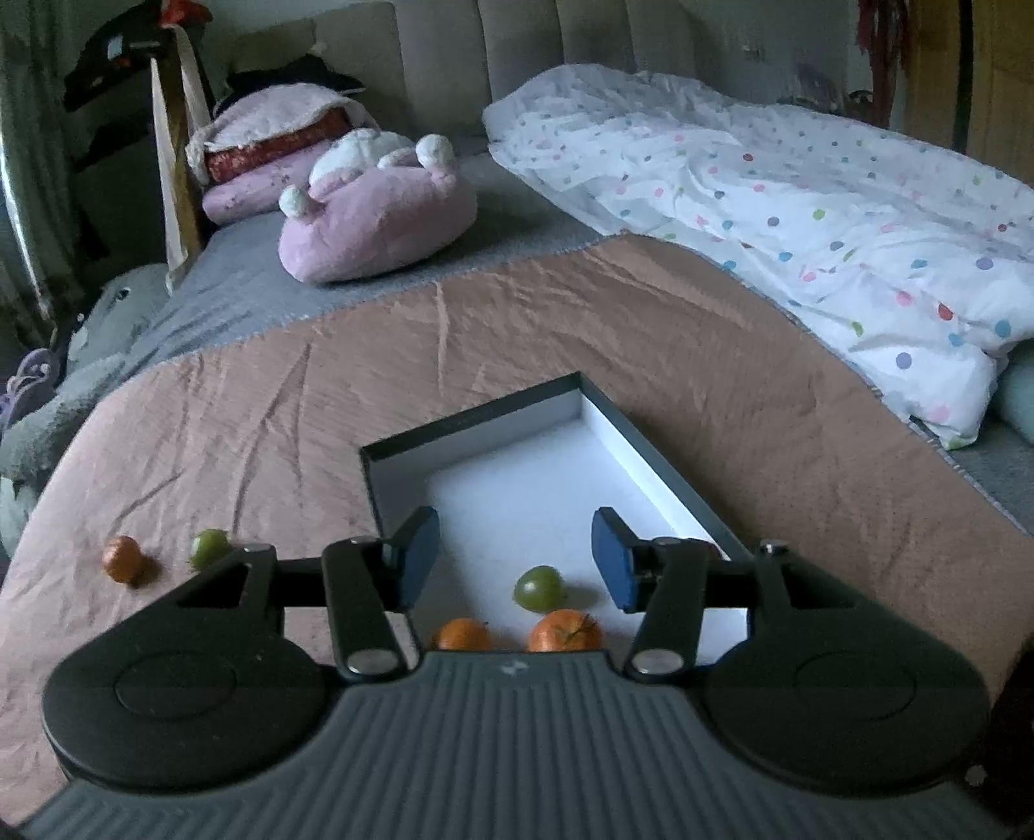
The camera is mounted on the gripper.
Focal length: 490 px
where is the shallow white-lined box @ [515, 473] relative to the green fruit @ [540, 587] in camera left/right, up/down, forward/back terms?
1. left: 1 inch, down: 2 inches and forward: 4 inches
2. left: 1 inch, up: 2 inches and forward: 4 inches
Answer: 2
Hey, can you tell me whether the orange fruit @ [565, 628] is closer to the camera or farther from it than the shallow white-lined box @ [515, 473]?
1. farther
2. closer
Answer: 2
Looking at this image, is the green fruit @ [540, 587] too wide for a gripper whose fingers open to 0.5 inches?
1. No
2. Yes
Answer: 2
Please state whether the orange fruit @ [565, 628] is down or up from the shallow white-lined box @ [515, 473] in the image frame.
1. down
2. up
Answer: 1
